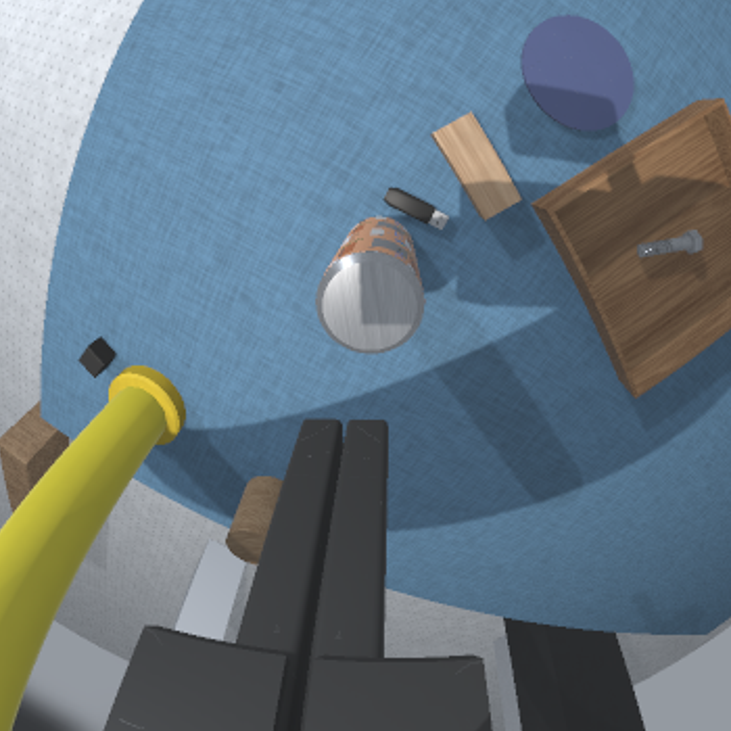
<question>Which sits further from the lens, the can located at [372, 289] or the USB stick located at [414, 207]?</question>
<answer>The USB stick.</answer>
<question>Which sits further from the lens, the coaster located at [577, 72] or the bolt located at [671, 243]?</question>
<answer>The bolt.</answer>
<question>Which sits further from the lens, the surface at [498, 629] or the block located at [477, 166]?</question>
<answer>The surface at [498, 629].</answer>
